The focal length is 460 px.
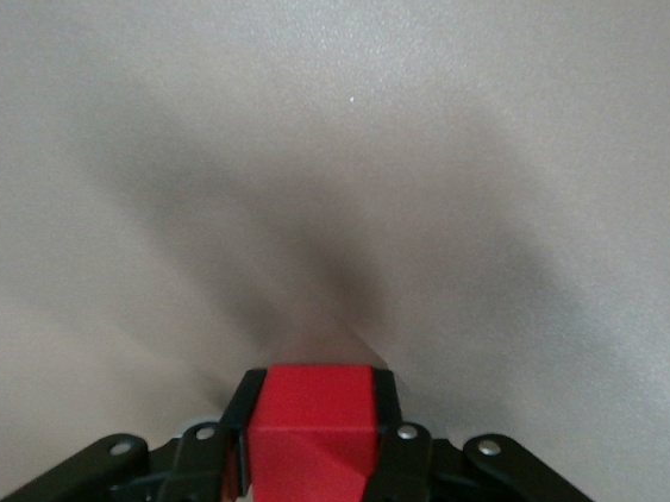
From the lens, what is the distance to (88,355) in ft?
0.510

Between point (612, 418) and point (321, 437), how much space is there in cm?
9.4

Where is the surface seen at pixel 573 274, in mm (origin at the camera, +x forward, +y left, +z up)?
(133, -70, -7)

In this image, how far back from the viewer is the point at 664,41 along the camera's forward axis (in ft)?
0.382

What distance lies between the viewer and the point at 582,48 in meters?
0.118

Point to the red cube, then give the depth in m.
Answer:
(312,438), 0.123 m

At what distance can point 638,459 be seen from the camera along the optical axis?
0.147 m

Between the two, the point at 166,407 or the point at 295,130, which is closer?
the point at 295,130

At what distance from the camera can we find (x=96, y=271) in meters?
0.147

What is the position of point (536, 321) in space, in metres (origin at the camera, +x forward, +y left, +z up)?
(0.138, -0.061, -0.021)

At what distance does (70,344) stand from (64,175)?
56mm

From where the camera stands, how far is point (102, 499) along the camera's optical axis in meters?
0.103

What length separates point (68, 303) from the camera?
15.1 centimetres

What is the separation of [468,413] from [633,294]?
0.203 ft

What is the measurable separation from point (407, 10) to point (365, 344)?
97mm

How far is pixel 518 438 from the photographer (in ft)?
0.490

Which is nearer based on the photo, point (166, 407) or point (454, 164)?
point (454, 164)
